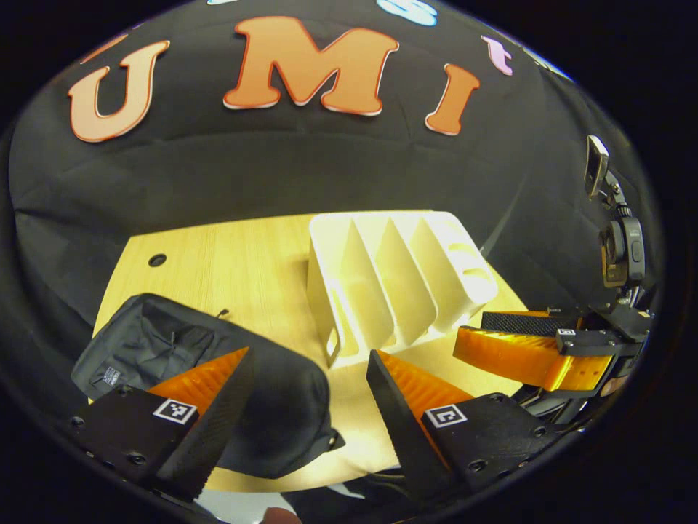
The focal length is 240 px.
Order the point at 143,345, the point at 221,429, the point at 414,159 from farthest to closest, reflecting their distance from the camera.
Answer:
the point at 414,159 → the point at 143,345 → the point at 221,429

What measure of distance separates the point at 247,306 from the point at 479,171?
38.08 inches

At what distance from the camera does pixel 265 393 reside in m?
0.28

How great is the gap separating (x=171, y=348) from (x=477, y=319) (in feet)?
2.25

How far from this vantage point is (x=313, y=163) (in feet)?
1.88

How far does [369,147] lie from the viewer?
58.0 cm

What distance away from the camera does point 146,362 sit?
0.24m

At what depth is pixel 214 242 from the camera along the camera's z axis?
55.6 cm

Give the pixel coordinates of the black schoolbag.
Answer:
(275,394)

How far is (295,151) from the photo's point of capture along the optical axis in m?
0.52

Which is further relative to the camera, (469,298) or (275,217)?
(275,217)

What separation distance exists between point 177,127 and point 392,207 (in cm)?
73.3

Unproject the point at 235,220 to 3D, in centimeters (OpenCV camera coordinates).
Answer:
(-34.3, -14.6, 63.9)

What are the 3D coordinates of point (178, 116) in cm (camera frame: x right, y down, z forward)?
(-35.1, -37.5, 30.9)

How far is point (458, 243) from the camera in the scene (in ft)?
1.51

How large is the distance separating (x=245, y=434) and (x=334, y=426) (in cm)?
14.7

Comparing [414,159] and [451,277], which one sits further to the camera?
[414,159]

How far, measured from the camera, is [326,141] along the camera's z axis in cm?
52.3
